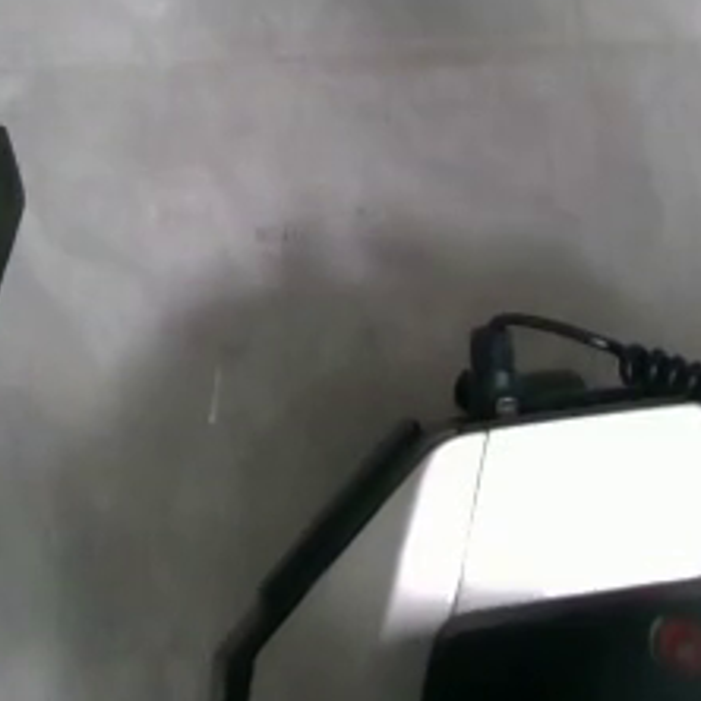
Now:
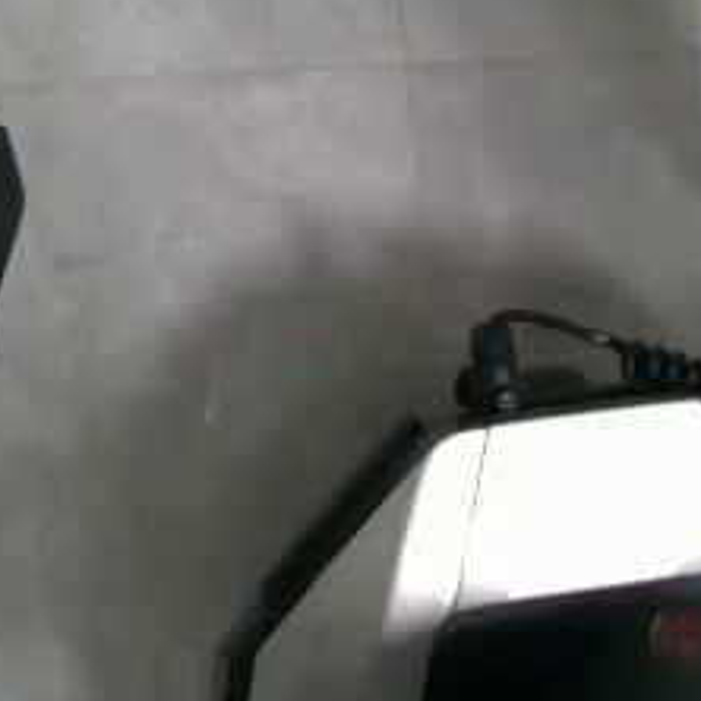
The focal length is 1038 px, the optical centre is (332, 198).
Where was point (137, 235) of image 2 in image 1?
[327, 211]
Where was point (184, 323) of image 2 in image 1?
[373, 298]
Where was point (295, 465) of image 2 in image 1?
hidden
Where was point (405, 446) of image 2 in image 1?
on the gripper
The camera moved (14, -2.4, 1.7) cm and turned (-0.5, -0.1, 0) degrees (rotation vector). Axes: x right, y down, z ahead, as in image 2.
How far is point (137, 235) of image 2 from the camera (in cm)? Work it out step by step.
In image 1: (327, 211)
Lens distortion: small
With the camera's turn undone = (327, 211) rotated by (0.5, 0.1, 0) degrees = (329, 202)
Disparity in x = 329 - 137 = 192 px
Pixels from centre = 329 - 332 = -3 px
Depth = (focal length * move right - pixels from centre * move ahead) / disparity = (1038 * 14 - (-3) * 1.7) / 192 = (14532 - (-5.1)) / 192 = 14537.1 / 192 = 75.7 cm
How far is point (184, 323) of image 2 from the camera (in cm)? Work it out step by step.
In image 1: (373, 298)
Lens distortion: small
With the camera's turn undone = (373, 298) rotated by (0.5, 0.1, 0) degrees = (375, 289)
Disparity in x = 375 - 184 = 191 px
Pixels from centre = 375 - 332 = 43 px
Depth = (focal length * move right - pixels from centre * move ahead) / disparity = (1038 * 14 - 43 * 1.7) / 191 = (14532 - 73.1) / 191 = 14458.9 / 191 = 75.7 cm
